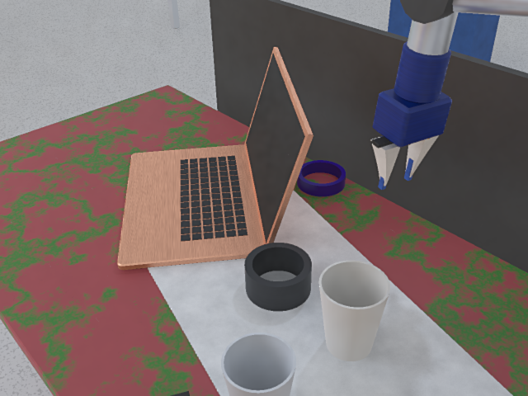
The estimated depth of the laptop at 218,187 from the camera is 42.4 in.
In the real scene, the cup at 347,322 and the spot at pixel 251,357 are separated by 4.9 in, point to point.
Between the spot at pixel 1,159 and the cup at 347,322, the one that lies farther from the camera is the spot at pixel 1,159.
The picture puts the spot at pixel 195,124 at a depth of 52.1 in.
